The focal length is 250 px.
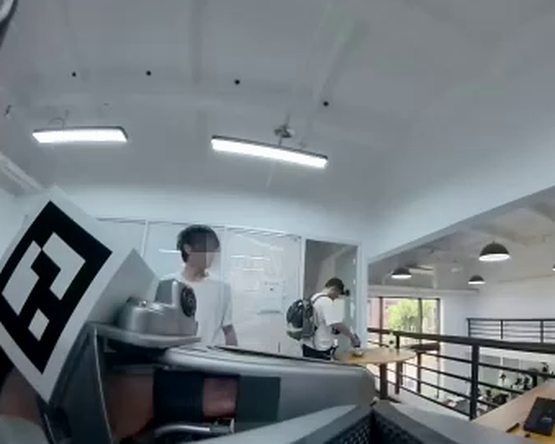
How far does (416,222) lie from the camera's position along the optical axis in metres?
2.701

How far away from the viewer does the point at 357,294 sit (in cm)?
357.9

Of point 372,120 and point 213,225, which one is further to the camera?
point 213,225

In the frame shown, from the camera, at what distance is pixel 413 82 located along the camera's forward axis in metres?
2.475

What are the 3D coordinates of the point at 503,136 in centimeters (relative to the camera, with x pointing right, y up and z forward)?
(183.3, 89.6, 158.2)

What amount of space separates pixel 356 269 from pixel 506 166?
263.5 cm

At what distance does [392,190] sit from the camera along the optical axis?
3465 mm

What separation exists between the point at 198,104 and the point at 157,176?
122.2 centimetres

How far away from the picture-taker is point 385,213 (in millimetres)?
3554

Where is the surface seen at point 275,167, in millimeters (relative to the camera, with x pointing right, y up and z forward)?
(-40, 814, 3968)

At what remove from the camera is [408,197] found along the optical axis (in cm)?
298.7

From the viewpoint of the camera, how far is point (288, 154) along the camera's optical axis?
2.705 m

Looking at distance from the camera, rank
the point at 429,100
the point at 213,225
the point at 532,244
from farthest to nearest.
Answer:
the point at 532,244 → the point at 213,225 → the point at 429,100

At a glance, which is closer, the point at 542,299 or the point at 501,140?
the point at 501,140

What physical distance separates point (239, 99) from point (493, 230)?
242.26 inches

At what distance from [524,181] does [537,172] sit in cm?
12.6

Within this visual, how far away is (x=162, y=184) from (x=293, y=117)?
207.7cm

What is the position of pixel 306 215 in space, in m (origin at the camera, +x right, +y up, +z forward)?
(0.436, 0.105, 3.865)

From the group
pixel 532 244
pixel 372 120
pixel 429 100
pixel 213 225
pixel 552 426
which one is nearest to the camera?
pixel 552 426

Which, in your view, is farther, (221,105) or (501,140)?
(221,105)

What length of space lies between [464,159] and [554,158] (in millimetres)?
996

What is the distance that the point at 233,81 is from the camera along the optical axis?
9.840ft

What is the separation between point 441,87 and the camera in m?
2.373
